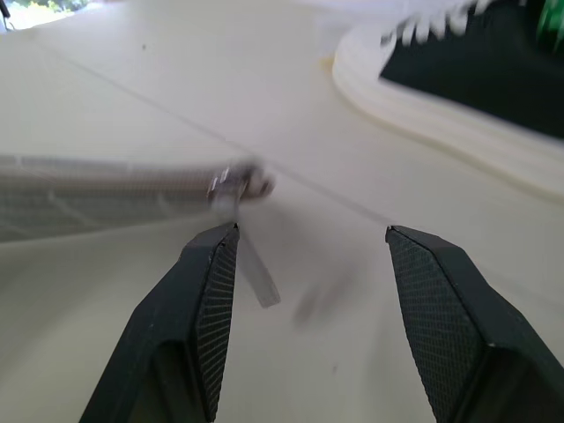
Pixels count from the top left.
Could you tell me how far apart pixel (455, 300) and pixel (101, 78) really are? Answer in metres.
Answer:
0.479m
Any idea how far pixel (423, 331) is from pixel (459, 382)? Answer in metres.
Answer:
0.014m
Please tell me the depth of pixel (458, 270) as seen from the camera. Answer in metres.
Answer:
0.069m
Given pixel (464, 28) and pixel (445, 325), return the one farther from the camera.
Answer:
Pixel (464, 28)
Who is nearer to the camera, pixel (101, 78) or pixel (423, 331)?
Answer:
Pixel (423, 331)
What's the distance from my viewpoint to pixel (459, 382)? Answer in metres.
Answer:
0.062m
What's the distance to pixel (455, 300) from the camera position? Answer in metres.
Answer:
0.064m
